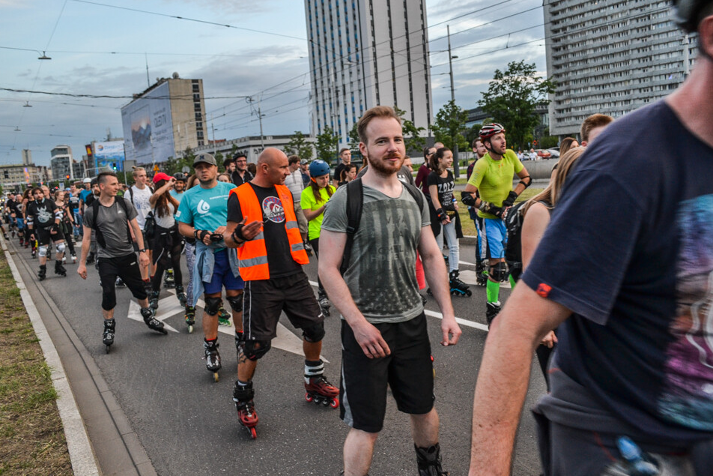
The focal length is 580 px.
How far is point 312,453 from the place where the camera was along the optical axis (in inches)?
162

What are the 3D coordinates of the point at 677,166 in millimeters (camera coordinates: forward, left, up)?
(1062, -584, 131)

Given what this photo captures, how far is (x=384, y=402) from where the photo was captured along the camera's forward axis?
2.94 meters

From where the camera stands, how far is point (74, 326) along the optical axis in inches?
348

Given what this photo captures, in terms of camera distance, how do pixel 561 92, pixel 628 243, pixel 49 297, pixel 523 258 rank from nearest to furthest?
1. pixel 628 243
2. pixel 523 258
3. pixel 49 297
4. pixel 561 92

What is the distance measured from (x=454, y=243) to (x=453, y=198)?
0.68 meters

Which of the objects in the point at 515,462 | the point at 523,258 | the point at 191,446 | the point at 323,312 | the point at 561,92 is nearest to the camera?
the point at 523,258

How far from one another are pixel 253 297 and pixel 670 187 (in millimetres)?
3838

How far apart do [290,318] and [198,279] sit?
1.74 metres

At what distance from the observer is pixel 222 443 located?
4436mm

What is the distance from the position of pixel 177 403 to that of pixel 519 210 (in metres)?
3.63

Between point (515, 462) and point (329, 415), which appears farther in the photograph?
point (329, 415)

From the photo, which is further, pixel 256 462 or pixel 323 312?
pixel 323 312

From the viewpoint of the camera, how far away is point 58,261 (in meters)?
14.5

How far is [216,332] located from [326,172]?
8.04 ft

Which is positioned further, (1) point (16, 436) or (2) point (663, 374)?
(1) point (16, 436)

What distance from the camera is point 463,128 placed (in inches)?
1385

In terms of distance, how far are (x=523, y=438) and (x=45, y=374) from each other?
4.83m

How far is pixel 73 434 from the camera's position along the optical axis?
4.51m

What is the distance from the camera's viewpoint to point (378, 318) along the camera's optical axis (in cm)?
299

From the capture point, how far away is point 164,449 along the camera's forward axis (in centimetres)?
442

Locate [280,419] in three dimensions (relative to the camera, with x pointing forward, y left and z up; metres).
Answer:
(4.77, 0.63, -1.50)

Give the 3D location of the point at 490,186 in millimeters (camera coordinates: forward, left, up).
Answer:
(7138, -1650, 634)
